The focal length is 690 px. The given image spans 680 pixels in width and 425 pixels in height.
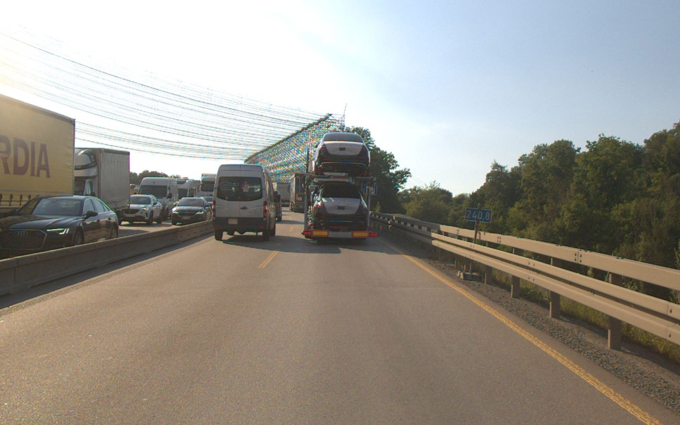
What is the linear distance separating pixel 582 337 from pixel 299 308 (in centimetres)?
380

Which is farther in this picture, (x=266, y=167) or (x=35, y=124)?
(x=266, y=167)

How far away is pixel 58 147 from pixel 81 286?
12466mm

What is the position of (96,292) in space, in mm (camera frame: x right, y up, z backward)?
(-3857, -1208, -11084)

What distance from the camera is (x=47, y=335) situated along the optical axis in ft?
25.1

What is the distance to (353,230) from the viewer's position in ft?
79.3

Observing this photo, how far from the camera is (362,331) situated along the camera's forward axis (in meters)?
8.02

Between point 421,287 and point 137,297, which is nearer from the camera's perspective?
point 137,297

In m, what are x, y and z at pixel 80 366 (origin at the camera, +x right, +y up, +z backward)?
(-2.30, -1.30, -6.24)

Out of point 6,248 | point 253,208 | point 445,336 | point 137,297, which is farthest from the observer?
point 253,208

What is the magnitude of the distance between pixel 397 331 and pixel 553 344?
174 centimetres

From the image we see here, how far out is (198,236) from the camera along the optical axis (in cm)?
2693

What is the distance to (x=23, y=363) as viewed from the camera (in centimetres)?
649

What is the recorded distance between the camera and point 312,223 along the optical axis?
25746mm

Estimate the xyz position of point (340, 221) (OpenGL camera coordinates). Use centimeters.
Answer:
(3, -30, -2290)

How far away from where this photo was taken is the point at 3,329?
26.3 feet

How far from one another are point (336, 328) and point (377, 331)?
0.50 m

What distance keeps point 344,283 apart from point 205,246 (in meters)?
10.6

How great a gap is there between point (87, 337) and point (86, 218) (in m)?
10.1

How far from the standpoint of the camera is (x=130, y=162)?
108 feet

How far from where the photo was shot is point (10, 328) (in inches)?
320

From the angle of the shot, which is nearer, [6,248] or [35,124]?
[6,248]

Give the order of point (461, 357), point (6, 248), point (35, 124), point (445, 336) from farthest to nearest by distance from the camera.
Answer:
point (35, 124) > point (6, 248) > point (445, 336) > point (461, 357)
